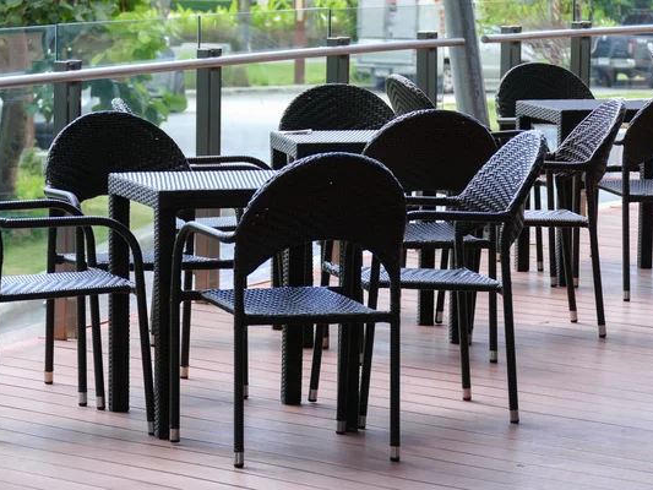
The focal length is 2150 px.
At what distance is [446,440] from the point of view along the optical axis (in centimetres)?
588

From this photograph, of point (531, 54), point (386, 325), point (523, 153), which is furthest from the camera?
point (531, 54)

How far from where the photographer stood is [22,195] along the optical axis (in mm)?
7622

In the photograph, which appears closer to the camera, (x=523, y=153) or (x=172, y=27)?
(x=523, y=153)

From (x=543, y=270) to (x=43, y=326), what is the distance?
2653 mm

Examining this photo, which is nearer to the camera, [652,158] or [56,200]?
[56,200]

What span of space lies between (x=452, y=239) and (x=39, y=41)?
1709 mm

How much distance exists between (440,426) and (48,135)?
2.23m

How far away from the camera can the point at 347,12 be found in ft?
34.2

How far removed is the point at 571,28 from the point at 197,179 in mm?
6620

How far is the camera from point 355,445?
580 centimetres

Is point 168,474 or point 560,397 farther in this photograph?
point 560,397

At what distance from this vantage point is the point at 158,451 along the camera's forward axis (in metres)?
5.69

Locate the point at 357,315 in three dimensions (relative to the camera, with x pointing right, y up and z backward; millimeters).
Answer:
(79, -181, -5522)

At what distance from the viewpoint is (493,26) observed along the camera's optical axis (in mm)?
12287

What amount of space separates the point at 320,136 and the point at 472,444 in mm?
2024

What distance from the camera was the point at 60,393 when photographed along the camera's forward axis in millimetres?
6559

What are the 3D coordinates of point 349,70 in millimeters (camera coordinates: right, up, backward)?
(108, 812, -10018)

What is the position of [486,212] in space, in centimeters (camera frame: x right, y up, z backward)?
(47, 9, -626)

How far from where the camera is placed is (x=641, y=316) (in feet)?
27.1

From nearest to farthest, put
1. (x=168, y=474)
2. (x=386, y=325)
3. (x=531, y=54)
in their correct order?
(x=168, y=474), (x=386, y=325), (x=531, y=54)

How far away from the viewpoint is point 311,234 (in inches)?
213

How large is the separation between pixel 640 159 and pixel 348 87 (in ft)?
4.08
